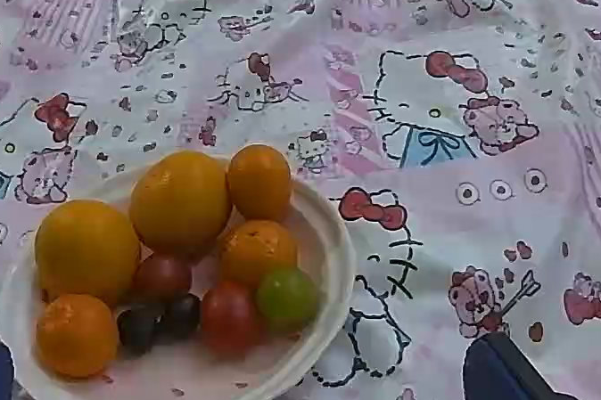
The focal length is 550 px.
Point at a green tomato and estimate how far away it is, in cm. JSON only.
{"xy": [286, 296], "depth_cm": 26.5}
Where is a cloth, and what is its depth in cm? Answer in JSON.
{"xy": [93, 30], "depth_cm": 54.8}
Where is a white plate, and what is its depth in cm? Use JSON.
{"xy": [177, 388], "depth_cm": 26.3}
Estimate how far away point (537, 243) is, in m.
0.274
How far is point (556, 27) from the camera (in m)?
0.392
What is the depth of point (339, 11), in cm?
48.7
